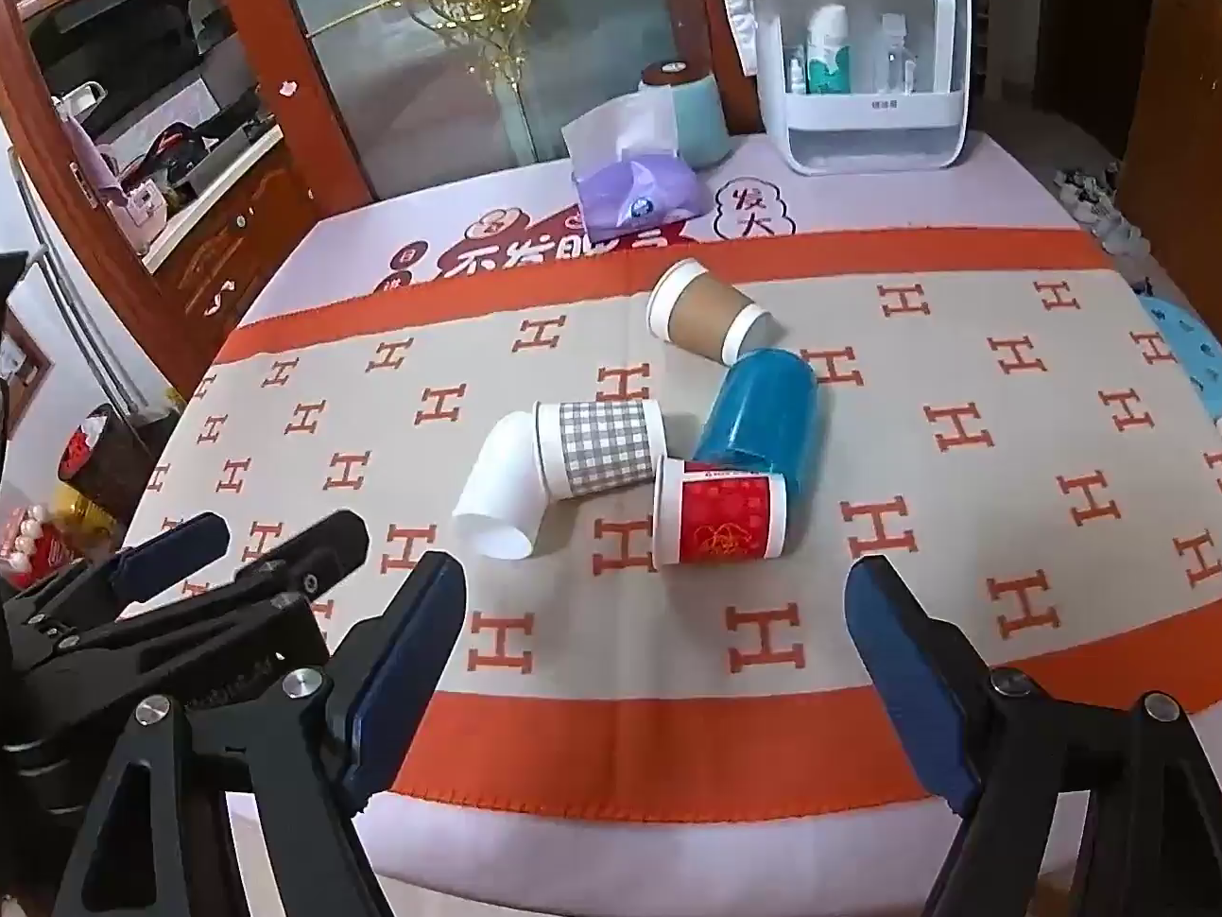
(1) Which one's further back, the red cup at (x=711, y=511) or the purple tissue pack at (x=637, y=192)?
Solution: the purple tissue pack
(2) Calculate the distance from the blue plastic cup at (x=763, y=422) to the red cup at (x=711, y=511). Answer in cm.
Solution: around 7.6 centimeters
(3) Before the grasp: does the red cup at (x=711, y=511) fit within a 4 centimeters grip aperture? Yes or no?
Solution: no
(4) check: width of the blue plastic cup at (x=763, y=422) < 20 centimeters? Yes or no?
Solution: yes
